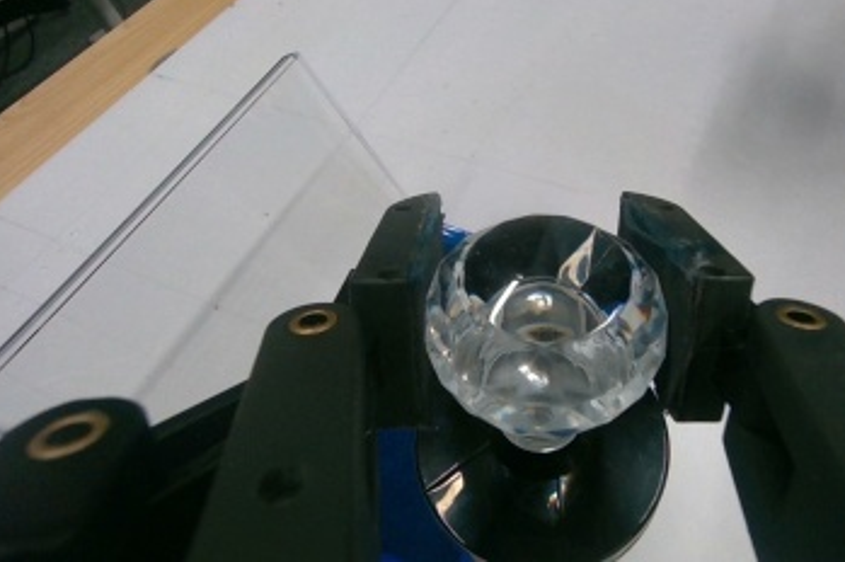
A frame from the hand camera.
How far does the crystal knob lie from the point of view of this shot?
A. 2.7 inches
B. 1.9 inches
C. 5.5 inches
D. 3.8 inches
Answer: D.
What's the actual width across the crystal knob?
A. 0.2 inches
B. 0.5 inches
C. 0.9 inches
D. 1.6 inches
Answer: D.
